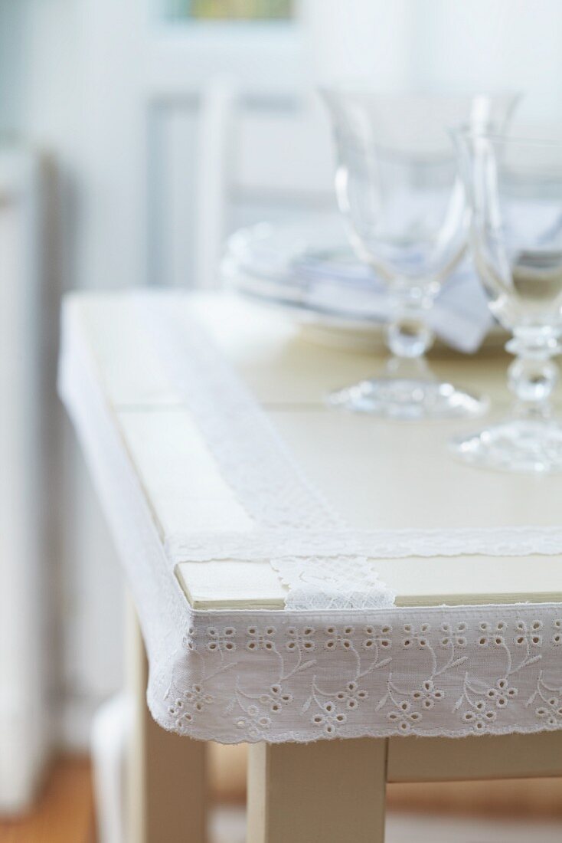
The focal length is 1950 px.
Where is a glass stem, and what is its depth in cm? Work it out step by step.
Location: (409, 332)
Edge pixels: (408, 377), (410, 286)
Apparent span = sqrt((410 - 408)^2 + (377 - 286)^2) = 91 px
True span ≈ 5.0 cm
Distance from the camera = focal length * true span / apparent span = 1950 * 5.0 / 91 = 107.1 cm
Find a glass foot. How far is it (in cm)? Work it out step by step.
Location: (409, 399)
Edge pixels: (329, 396), (486, 405)
Apparent span = sqrt((486 - 329)^2 + (405 - 396)^2) = 157 px
True span ≈ 8.4 cm
Distance from the camera = focal length * true span / apparent span = 1950 * 8.4 / 157 = 104.3 cm
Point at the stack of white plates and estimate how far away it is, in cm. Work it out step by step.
Location: (343, 285)
Edge pixels: (227, 250), (502, 333)
Apparent span = sqrt((502 - 227)^2 + (333 - 250)^2) = 287 px
True span ≈ 17.0 cm
Distance from the camera = focal length * true span / apparent span = 1950 * 17.0 / 287 = 115.5 cm
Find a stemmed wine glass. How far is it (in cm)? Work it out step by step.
Location: (407, 229)
Edge pixels: (404, 95), (410, 416)
Apparent span = sqrt((410 - 404)^2 + (416 - 95)^2) = 321 px
True span ≈ 16.5 cm
Distance from the camera = focal length * true span / apparent span = 1950 * 16.5 / 321 = 100.2 cm
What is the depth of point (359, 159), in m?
1.004
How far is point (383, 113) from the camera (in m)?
0.991
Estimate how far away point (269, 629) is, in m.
0.763
